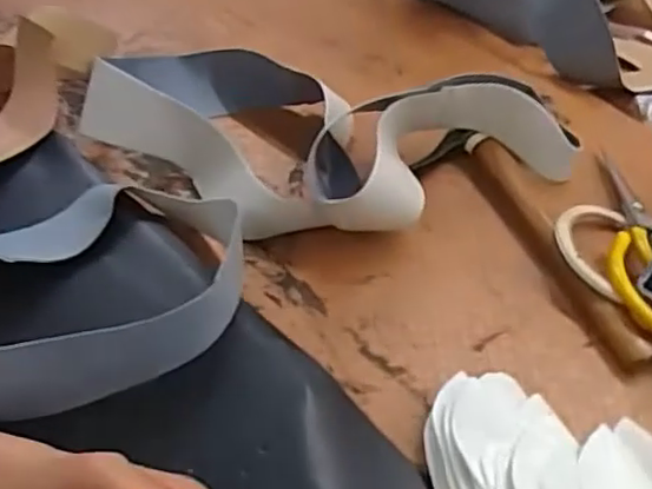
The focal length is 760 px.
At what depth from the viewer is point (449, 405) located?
0.469 metres

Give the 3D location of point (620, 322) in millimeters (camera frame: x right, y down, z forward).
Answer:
(198, 52, 524)

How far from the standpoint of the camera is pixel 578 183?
2.043 ft

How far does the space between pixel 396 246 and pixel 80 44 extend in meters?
0.302

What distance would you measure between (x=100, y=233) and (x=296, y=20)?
35.5 cm

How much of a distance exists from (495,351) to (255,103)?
0.980ft

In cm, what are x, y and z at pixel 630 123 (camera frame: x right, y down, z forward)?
(27.3, -10.9, 70.1)

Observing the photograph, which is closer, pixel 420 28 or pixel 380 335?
pixel 380 335

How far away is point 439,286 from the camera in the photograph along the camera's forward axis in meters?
0.555

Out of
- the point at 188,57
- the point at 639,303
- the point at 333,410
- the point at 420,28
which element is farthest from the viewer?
the point at 420,28

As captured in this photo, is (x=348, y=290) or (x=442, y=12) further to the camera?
(x=442, y=12)

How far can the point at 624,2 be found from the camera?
81.3 centimetres

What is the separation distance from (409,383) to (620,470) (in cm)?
13.4

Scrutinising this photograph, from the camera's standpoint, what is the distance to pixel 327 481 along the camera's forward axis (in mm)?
445

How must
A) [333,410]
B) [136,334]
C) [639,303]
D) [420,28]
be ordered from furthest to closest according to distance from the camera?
[420,28] > [639,303] > [333,410] > [136,334]

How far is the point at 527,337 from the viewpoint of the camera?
0.537m

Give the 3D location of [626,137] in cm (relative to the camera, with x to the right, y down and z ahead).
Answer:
(27.1, -9.7, 70.4)

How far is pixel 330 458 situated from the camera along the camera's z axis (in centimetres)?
45.7

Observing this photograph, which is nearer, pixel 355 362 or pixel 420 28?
pixel 355 362

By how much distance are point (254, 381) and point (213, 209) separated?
0.128 metres

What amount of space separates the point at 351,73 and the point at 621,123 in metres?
0.248

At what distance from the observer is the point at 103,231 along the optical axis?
514 millimetres

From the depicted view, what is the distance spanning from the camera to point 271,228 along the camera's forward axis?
0.571 metres
